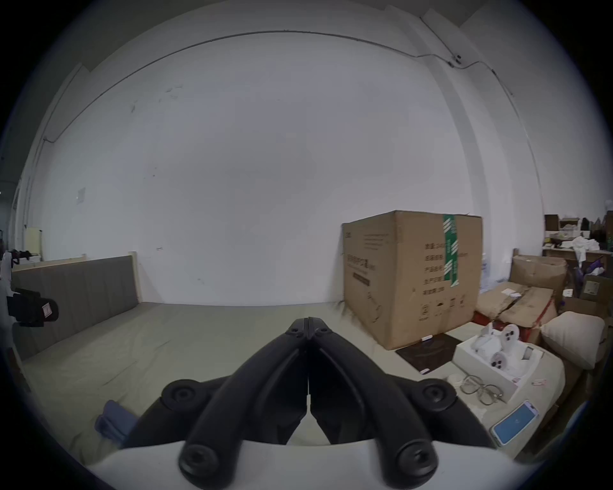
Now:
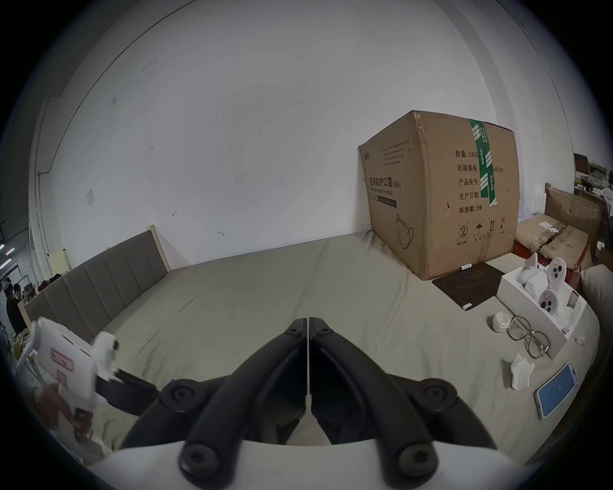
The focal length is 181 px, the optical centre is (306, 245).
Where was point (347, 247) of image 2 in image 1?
[320, 315]
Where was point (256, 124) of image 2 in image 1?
[256, 186]
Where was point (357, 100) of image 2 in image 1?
[348, 180]
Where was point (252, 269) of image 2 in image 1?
[229, 323]
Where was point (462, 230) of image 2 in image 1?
[424, 309]
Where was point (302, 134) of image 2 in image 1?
[295, 204]
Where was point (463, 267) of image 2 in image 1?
[423, 338]
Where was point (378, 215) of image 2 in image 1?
[352, 290]
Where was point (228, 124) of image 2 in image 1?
[230, 178]
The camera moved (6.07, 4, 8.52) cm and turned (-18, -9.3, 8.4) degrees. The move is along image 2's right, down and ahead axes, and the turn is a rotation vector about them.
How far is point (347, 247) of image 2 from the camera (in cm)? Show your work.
Same point in image 1: (320, 315)
Lens distortion: small
Corrected for the turn = (320, 315) rotated by (18, 9.3, -8.4) degrees = (354, 251)
Parallax in x = 354 - 347 = 7 px, too small to triangulate
Estimated depth ≈ 87.0 cm
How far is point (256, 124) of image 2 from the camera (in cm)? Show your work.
Same point in image 1: (256, 186)
Lens distortion: too large to triangulate
Estimated depth ≈ 87.0 cm
